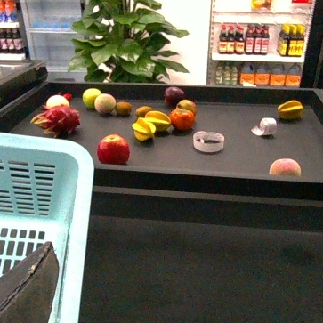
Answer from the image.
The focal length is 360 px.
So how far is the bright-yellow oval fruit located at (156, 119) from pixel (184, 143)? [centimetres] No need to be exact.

14 centimetres.

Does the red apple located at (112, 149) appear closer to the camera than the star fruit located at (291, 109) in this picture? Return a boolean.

True

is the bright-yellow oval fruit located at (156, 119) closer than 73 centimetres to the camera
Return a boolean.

False

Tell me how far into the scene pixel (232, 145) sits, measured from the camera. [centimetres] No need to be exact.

119 centimetres.

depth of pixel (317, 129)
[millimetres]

1296 millimetres.

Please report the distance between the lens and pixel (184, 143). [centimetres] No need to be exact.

120 centimetres.

